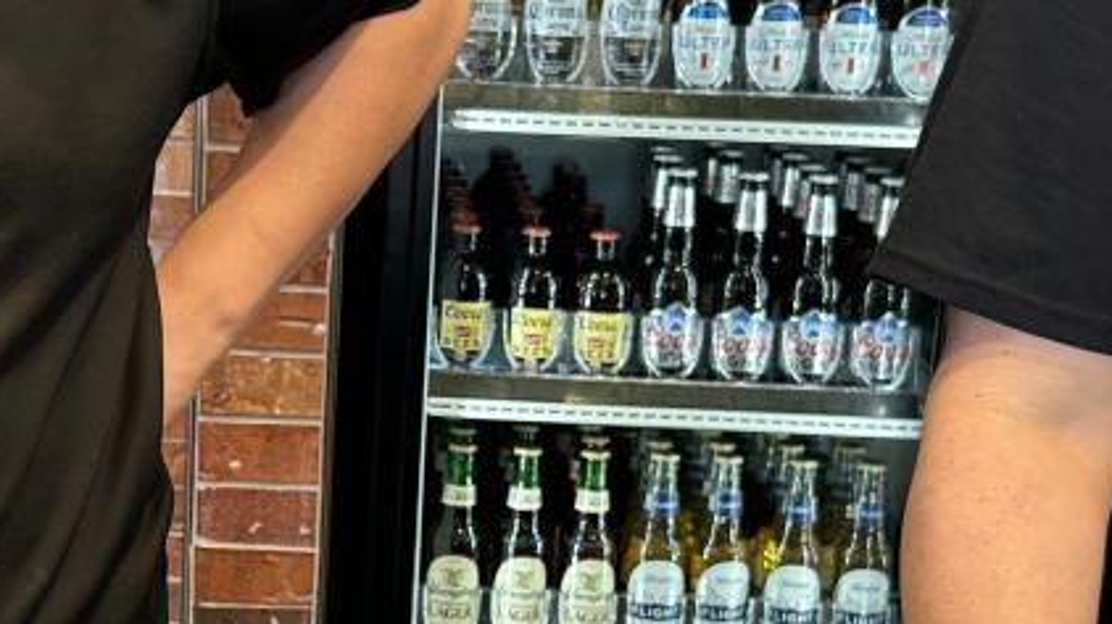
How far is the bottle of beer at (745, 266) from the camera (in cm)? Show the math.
Opposite edges: (754, 174), (740, 384)
Actual span ≈ 24.8 cm
Span in the image = √((754 − 740)² + (384 − 174)²) = 210 px
Focal length ≈ 2610 px
Distance from the camera = focal length × actual span / span in the image = 2610 × 24.8 / 210 = 308.2 cm
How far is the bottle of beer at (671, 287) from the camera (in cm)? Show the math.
Opposite edges: (673, 170), (673, 380)
Actual span ≈ 24.5 cm
Span in the image = 380 − 170 = 210 px
Distance from the camera = focal length × actual span / span in the image = 2610 × 24.5 / 210 = 304.5 cm
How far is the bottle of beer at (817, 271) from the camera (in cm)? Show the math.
Opposite edges: (828, 181), (805, 388)
Actual span ≈ 24.3 cm
Span in the image = √((828 − 805)² + (388 − 181)²) = 208 px
Distance from the camera = focal length × actual span / span in the image = 2610 × 24.3 / 208 = 304.9 cm
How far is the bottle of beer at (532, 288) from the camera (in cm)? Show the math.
Opposite edges: (540, 218), (530, 376)
Actual span ≈ 18.5 cm
Span in the image = √((540 − 530)² + (376 − 218)²) = 158 px
Distance from the camera = focal length × actual span / span in the image = 2610 × 18.5 / 158 = 305.6 cm
